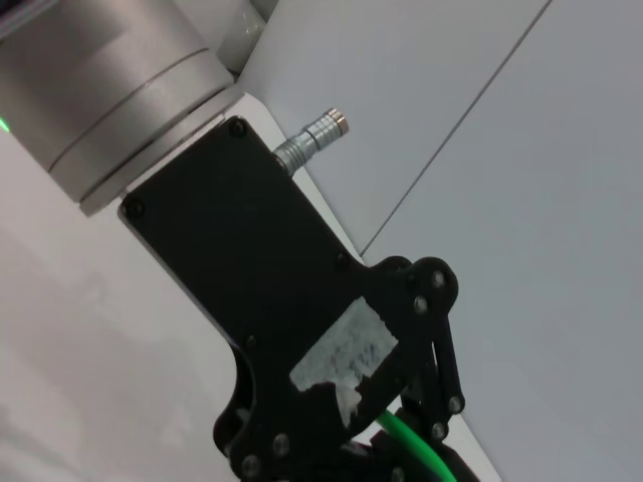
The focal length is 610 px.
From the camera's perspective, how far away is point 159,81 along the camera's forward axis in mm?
143

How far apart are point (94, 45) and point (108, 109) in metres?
0.014

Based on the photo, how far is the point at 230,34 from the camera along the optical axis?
0.902 metres

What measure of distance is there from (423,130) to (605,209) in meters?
0.204

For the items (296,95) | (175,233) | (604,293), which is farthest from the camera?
(296,95)

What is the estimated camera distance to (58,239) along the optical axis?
394 mm

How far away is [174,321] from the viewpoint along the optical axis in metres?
0.393

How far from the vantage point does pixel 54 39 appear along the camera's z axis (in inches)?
5.39

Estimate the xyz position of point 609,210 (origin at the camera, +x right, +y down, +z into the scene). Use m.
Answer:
(0.194, -0.022, 0.423)

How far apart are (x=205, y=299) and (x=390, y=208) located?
46.1 centimetres

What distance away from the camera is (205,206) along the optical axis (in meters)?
0.159

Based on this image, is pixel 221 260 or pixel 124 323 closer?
pixel 221 260

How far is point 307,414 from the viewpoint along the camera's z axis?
0.165 meters

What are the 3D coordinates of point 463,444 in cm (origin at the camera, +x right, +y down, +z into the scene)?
(10.7, 16.0, 48.5)

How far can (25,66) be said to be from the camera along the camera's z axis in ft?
0.456

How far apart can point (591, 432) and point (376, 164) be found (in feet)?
1.075

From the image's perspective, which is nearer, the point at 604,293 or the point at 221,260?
the point at 221,260

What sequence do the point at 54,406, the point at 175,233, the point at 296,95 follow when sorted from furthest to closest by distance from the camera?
the point at 296,95 → the point at 54,406 → the point at 175,233

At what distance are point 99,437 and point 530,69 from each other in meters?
0.404

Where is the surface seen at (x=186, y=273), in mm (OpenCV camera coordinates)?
(-37, 8, 158)

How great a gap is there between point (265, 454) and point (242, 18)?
836 mm

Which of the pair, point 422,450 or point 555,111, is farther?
point 555,111

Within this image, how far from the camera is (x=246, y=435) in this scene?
0.528 ft
